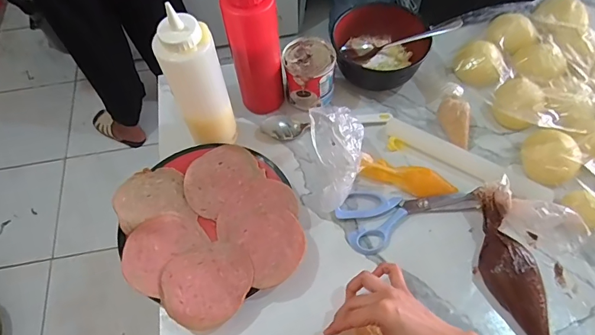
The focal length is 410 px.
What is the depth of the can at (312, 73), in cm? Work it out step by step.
Opposite edges: (307, 36), (307, 110)
Physical size ≈ 10.7 cm
Size in pixels = 110 − 36 = 74 px
Depth = focal length × physical size / size in pixels = 410 × 10.7 / 74 = 59.3 cm
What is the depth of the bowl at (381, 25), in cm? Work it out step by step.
Opposite edges: (331, 41), (432, 41)
Physical size ≈ 15.8 cm
Size in pixels = 432 − 331 = 101 px
Depth = focal length × physical size / size in pixels = 410 × 15.8 / 101 = 64.1 cm
